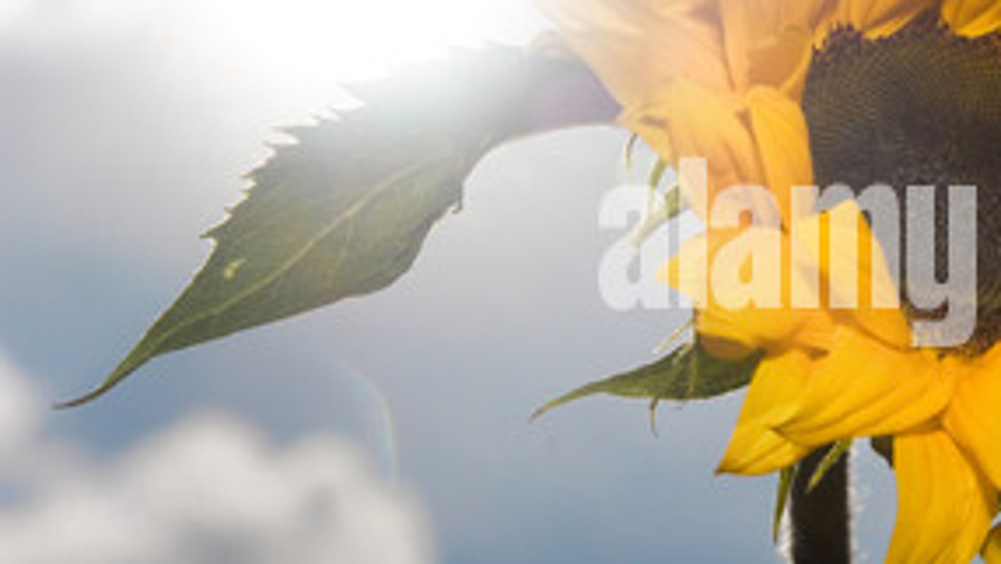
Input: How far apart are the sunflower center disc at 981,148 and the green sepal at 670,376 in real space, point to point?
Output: 11.1 cm
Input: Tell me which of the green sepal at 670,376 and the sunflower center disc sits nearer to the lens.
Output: The green sepal
